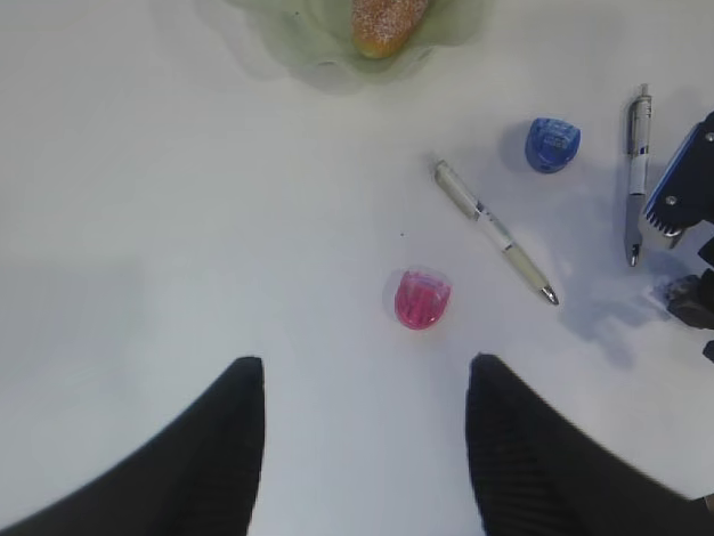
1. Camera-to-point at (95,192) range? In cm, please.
roughly 44.1 cm
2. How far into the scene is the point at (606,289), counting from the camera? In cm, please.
roughly 42.5 cm
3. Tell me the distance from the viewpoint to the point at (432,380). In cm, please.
roughly 41.3 cm
